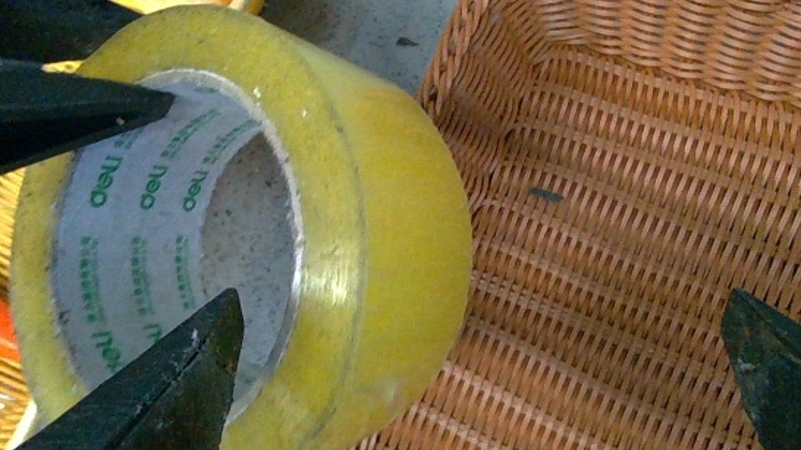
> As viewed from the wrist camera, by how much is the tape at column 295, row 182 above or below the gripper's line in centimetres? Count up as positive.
+1.3
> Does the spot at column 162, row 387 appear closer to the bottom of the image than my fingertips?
yep
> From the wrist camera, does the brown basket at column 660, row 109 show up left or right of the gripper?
right
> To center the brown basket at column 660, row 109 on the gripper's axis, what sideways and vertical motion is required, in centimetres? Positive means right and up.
[+11.2, -5.0]
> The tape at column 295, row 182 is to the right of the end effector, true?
nope
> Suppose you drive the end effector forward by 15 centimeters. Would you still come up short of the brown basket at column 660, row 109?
yep
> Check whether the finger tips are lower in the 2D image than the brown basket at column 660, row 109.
yep
